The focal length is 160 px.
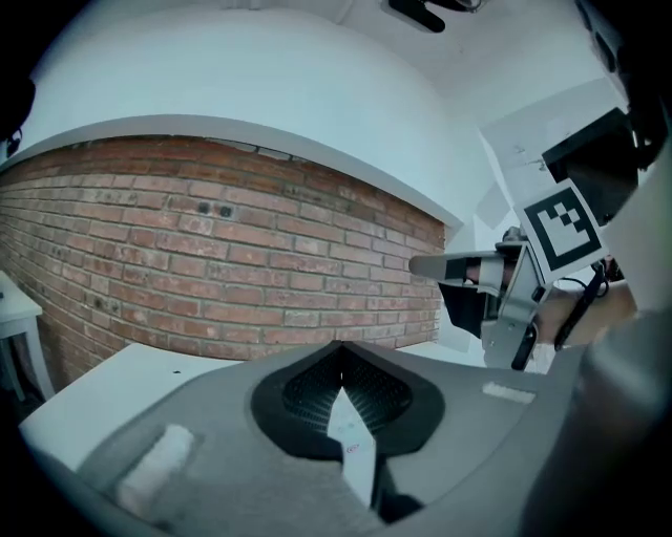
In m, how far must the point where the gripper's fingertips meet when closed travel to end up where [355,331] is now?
0.49

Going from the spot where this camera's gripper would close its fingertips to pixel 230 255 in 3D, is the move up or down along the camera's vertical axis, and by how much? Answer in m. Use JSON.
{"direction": "up", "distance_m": 0.087}

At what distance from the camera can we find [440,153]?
0.62 meters

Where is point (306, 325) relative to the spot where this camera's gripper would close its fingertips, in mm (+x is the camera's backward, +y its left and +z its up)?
(-372, 107, -133)

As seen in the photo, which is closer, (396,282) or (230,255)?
(230,255)

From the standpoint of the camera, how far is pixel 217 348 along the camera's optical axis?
0.37m

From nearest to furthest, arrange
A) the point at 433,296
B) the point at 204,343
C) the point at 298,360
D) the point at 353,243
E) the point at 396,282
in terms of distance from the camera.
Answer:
the point at 298,360 → the point at 204,343 → the point at 353,243 → the point at 396,282 → the point at 433,296

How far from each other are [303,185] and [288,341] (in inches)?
20.22

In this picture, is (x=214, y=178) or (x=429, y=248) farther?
(x=429, y=248)

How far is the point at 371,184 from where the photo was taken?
1.806ft

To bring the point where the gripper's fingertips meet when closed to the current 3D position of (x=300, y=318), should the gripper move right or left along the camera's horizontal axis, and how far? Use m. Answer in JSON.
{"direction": "left", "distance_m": 0.122}

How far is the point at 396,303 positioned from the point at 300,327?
1.323 feet

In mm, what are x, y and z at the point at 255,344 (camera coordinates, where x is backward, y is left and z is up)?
(-416, 244, -232)

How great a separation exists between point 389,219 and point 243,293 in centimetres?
60.9

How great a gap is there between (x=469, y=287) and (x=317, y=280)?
0.42 m

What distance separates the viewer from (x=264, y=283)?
43.7 cm

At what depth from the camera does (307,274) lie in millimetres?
493

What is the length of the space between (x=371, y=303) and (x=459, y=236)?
24.99 inches

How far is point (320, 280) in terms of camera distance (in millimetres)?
510

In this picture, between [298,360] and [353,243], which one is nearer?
[298,360]

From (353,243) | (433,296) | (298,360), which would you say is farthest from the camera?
(433,296)

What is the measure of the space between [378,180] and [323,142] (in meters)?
0.24

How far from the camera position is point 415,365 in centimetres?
7.0

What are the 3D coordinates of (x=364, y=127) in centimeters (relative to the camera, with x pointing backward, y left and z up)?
(-43.5, -9.4, 48.1)

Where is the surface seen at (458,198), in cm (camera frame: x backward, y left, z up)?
(-67.0, -62.9, 35.7)

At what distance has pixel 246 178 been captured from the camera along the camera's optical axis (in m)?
0.42

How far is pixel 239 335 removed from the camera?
0.40 meters
